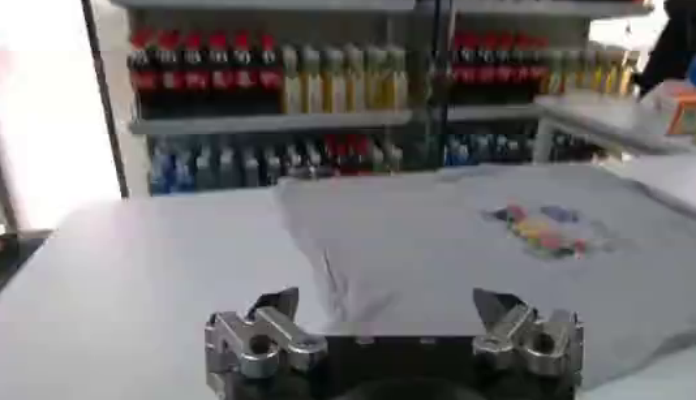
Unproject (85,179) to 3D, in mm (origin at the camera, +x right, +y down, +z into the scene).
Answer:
(-1151, -92, 1912)

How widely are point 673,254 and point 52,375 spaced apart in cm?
64.9

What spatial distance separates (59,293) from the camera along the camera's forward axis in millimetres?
435

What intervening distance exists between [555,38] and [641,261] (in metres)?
1.692

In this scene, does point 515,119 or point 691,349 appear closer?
point 691,349

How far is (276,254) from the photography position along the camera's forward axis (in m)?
0.506

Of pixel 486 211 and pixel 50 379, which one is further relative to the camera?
pixel 486 211

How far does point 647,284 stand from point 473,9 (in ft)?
4.030

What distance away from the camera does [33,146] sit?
1.803 metres

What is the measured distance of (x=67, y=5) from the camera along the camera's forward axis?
5.385 ft

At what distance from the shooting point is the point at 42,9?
1.630 m

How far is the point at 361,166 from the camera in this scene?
1494 mm

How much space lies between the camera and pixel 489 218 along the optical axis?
0.593 metres

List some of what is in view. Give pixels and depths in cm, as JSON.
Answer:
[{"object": "shirt", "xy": [465, 253], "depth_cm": 50.9}]

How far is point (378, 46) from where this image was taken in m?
1.470

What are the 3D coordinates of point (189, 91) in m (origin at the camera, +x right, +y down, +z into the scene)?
(-0.472, -0.323, 1.292)

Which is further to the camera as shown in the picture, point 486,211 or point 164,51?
point 164,51

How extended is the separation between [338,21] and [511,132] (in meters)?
0.818
